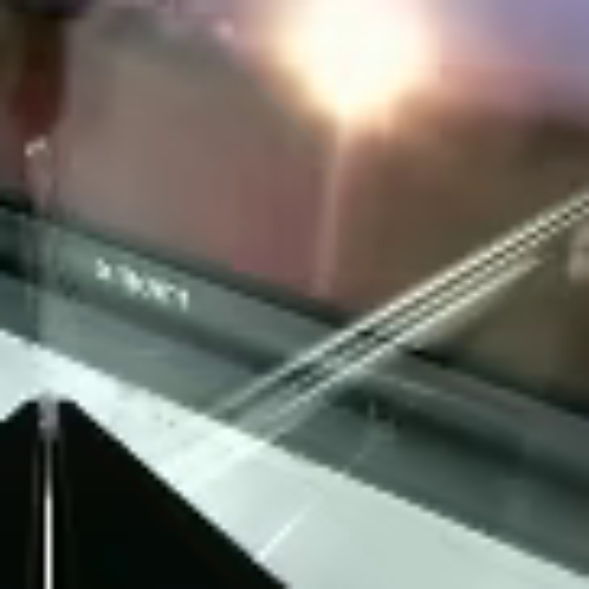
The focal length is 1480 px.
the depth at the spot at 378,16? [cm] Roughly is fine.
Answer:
Roughly 32 centimetres
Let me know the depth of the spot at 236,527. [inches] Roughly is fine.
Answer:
Roughly 15 inches
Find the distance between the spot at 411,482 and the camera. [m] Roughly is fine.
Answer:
Roughly 0.35 metres
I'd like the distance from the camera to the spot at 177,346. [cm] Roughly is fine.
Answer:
Roughly 38 centimetres
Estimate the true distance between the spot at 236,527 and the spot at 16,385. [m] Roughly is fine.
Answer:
Roughly 0.08 metres
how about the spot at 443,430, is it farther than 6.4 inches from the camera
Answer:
Yep
